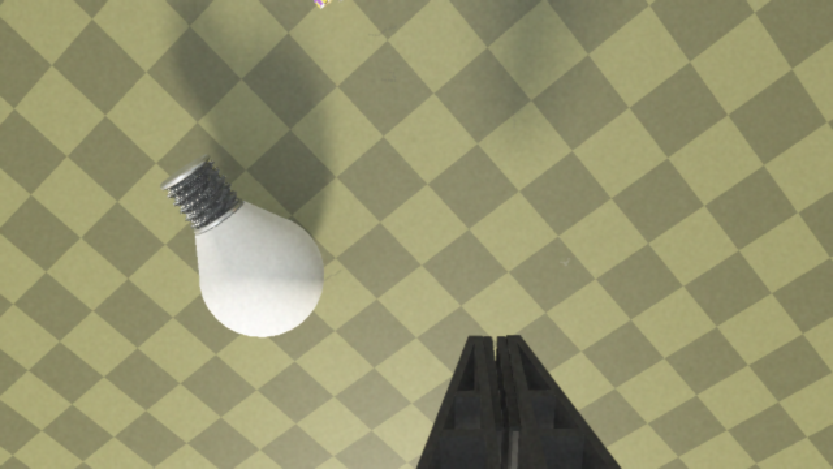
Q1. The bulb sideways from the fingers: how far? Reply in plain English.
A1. 48 mm to the left or so.

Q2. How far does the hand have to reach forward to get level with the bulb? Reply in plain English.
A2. About 8 mm.

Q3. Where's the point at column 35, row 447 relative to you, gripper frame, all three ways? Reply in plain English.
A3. The fingertips need to go 120 mm to the left, 52 mm down and 31 mm forward.

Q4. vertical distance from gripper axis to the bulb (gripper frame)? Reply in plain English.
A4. Move 21 mm up.

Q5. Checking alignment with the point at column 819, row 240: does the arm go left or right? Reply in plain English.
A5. Easy: right.

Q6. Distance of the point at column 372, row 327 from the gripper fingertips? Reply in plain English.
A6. Distance is 40 mm.

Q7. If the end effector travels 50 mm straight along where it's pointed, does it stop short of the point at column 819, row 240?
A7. no

